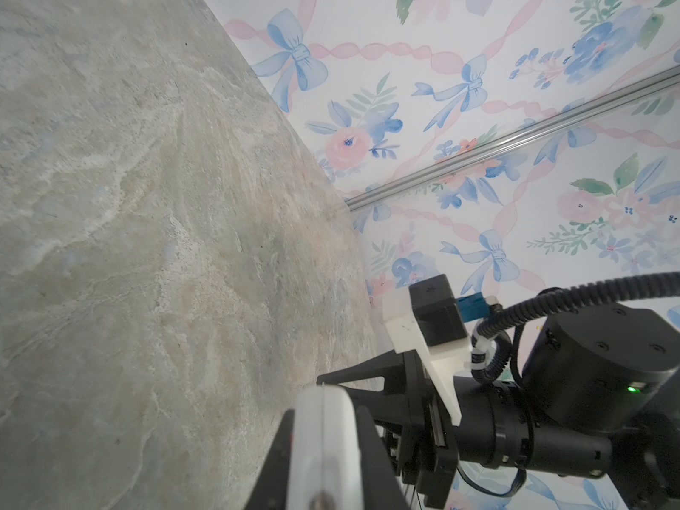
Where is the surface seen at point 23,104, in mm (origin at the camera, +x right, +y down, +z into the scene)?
(-171, -76, 145)

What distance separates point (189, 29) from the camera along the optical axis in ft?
1.065

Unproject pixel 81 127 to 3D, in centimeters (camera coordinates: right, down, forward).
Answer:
(-16.3, -7.5, 17.2)

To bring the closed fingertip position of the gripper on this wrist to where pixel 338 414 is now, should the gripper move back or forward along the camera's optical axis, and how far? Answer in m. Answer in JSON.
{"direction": "back", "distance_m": 0.026}

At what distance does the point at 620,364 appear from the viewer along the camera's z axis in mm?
156

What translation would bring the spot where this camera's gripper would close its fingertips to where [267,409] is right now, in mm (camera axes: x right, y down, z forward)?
(-64, 85, 173)

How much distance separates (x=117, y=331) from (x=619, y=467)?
13.24 inches

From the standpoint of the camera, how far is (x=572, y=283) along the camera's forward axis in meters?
0.731

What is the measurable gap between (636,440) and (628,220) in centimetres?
75.8

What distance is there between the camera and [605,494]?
0.615 metres

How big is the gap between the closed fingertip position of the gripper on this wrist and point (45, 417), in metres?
0.130

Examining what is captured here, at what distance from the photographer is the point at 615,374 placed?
0.158 meters

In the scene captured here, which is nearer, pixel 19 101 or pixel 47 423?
pixel 47 423

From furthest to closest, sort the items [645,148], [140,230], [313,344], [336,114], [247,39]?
[645,148], [336,114], [247,39], [313,344], [140,230]

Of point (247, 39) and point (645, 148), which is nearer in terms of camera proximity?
point (247, 39)

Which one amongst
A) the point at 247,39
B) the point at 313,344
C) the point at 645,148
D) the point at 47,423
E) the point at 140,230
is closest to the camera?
the point at 47,423

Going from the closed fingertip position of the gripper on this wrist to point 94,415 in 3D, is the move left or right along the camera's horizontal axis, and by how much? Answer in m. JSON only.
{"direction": "left", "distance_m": 0.119}

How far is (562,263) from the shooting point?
750mm

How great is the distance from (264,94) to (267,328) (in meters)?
0.391

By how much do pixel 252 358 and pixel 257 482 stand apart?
0.216 m

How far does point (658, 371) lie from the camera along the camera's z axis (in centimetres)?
15.2

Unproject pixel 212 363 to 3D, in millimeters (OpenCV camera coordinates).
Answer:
(-102, 81, 218)

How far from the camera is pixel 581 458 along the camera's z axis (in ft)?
0.647

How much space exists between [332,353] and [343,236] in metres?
0.346

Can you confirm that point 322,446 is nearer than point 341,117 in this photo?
Yes

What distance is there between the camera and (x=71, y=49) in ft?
0.593

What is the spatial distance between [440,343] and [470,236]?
2.423ft
